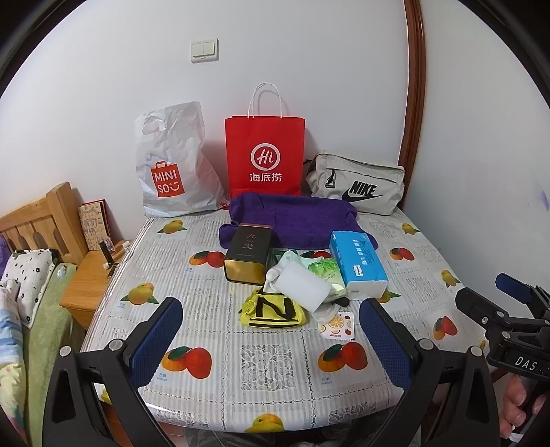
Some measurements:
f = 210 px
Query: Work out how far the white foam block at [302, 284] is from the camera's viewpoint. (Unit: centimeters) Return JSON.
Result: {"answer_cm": 31.9}
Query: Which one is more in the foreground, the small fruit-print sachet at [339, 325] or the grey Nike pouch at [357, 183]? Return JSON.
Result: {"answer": "small fruit-print sachet"}
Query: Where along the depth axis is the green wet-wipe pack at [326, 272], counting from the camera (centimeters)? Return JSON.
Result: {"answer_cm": 36.8}
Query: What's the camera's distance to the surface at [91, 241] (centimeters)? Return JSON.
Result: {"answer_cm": 68.3}
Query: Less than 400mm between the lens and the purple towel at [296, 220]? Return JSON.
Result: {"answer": false}
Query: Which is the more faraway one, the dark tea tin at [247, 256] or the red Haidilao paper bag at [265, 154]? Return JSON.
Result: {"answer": "red Haidilao paper bag"}
